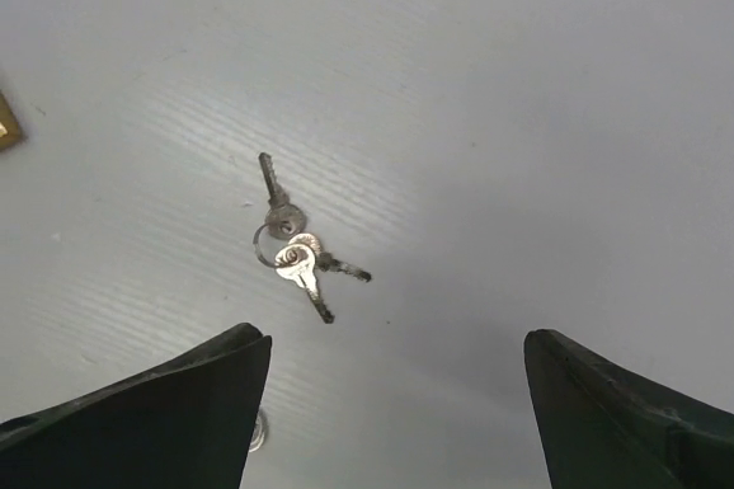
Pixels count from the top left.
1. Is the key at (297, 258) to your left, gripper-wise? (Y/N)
Y.
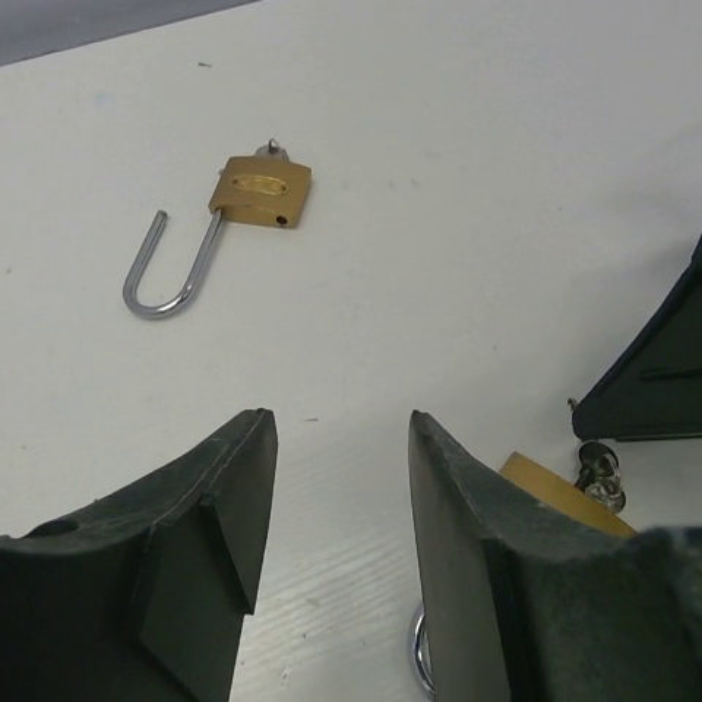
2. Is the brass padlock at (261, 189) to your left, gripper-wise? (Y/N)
Y.
